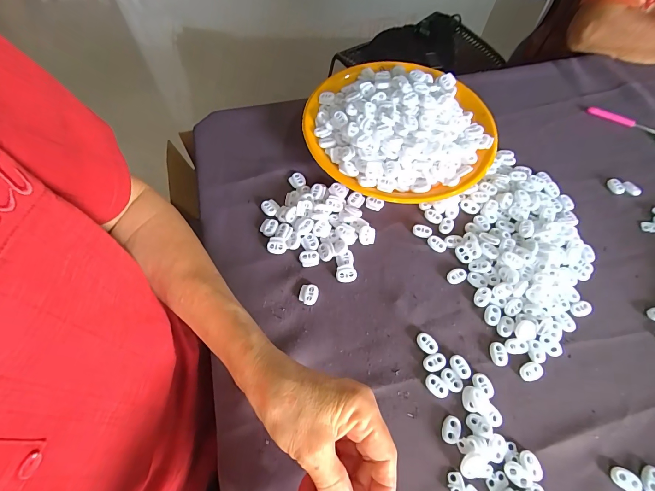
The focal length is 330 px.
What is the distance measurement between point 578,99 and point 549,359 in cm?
42.2

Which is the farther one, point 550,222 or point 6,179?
point 550,222

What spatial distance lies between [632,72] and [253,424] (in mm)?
777

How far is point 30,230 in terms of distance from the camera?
0.17 metres

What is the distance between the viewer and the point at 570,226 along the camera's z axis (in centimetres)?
38.8

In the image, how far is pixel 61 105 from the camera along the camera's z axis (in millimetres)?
223

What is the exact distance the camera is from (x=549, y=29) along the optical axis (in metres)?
0.75

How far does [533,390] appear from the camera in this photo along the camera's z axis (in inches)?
12.39

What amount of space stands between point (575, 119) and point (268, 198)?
1.536ft

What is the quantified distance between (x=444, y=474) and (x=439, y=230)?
9.60 inches

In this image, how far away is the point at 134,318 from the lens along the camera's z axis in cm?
24.6

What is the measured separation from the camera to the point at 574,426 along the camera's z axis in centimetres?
30.0

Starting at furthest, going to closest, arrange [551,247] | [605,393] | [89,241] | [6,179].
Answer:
[551,247] → [605,393] → [89,241] → [6,179]

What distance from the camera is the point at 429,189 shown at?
385 millimetres

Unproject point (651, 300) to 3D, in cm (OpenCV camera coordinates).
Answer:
(35.7, 6.0, 36.1)

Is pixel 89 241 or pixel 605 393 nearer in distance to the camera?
pixel 89 241

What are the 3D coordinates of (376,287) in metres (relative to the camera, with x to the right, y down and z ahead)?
(0.054, 0.046, 0.359)

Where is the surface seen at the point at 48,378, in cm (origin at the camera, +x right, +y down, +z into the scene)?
(-15.5, 7.4, 18.3)

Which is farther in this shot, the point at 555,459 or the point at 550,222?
the point at 550,222

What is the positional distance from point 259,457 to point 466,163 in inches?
15.22

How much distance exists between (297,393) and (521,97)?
54.4 centimetres

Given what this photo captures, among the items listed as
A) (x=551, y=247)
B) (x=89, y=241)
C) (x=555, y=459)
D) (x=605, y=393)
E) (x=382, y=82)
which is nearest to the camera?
(x=89, y=241)

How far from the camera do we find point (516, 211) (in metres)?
0.40
